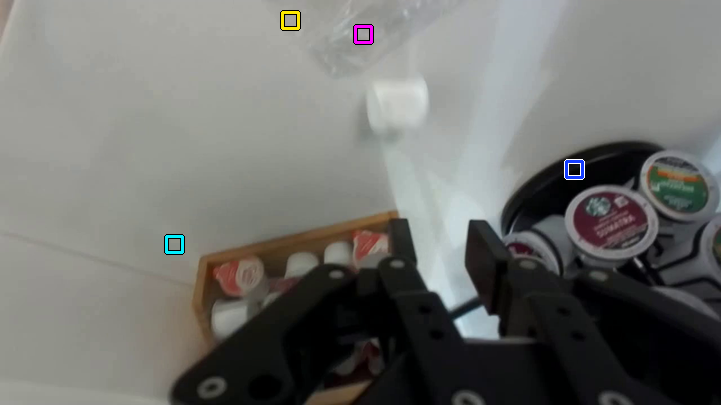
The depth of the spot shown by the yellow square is twenty-one centimetres.
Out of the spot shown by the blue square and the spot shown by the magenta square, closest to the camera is the spot shown by the magenta square.
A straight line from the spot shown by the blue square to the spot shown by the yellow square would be twenty-three centimetres long.
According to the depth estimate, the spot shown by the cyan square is thirty-three centimetres from the camera.
